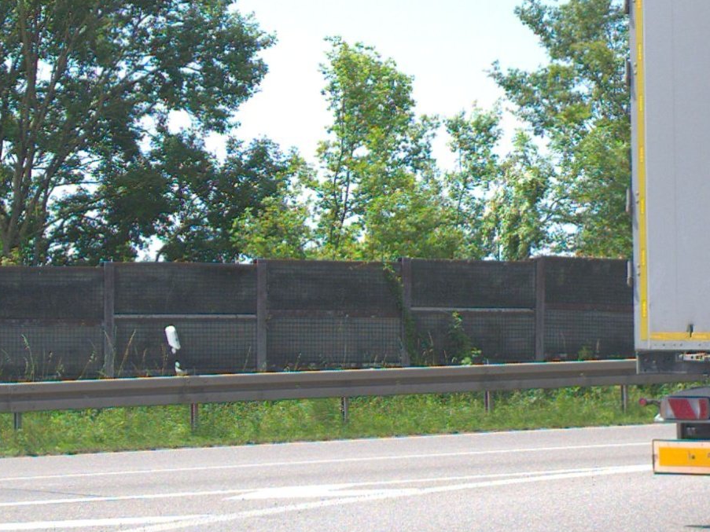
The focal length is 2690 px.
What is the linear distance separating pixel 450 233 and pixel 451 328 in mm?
1627

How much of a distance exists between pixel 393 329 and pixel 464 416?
1621mm

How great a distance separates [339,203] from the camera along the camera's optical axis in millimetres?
38699

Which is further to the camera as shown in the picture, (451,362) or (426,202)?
(426,202)

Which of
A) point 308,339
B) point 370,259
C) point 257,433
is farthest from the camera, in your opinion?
point 370,259

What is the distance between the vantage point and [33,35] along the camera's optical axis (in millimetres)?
42173

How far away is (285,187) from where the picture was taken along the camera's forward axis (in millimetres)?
42514

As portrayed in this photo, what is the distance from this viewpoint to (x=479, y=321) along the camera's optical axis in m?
33.1

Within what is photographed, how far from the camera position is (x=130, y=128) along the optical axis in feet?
149

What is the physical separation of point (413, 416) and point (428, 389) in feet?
1.49

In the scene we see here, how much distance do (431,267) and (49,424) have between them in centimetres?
604

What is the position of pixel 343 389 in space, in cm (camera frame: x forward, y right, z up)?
(3046, -13, -139)

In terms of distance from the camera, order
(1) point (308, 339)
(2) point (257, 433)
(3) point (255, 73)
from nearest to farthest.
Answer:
1. (2) point (257, 433)
2. (1) point (308, 339)
3. (3) point (255, 73)

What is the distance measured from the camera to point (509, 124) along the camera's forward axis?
37.5 meters

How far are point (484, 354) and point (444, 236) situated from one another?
1950mm

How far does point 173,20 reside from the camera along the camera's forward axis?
139 ft

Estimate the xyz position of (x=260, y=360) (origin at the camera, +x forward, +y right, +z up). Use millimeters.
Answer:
(31652, -1113, -1106)

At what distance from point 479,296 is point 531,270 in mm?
838

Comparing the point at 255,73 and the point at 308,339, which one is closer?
the point at 308,339

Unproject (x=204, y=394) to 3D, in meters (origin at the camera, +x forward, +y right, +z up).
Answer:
(29.50, -1.65, -1.39)

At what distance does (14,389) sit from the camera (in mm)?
28318

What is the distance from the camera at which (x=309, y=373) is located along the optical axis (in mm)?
30245

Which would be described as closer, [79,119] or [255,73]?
[255,73]
